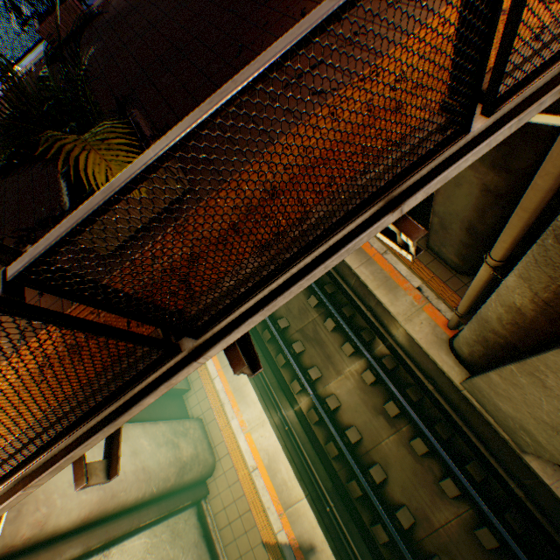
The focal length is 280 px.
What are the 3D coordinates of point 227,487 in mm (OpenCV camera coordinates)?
(-1385, 5529, 7449)

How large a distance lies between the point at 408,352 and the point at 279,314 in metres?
4.35

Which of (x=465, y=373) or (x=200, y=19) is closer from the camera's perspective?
(x=200, y=19)

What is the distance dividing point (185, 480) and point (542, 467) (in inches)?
299

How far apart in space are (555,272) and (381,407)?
6.61m

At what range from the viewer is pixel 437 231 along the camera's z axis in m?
6.79

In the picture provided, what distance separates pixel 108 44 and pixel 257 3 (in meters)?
3.47

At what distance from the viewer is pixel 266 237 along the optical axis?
7.03ft

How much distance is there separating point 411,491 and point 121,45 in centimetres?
1147

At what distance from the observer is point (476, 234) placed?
5590 mm

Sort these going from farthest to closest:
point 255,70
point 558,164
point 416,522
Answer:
1. point 416,522
2. point 558,164
3. point 255,70

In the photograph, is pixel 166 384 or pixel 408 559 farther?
pixel 408 559

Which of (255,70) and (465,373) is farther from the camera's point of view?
(465,373)

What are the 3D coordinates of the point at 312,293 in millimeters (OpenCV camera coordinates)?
(1173, 485, 10008)

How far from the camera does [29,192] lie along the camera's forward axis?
410cm

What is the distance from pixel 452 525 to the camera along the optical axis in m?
6.51

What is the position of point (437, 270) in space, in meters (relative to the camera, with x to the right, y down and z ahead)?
(4.24, -0.25, 7.56)

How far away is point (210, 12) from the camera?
4129 millimetres

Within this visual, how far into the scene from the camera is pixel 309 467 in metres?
7.64

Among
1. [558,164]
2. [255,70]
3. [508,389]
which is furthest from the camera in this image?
[508,389]

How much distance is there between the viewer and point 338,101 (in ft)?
7.93

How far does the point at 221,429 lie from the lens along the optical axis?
26.6 ft

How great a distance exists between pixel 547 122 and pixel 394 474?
8.00 meters
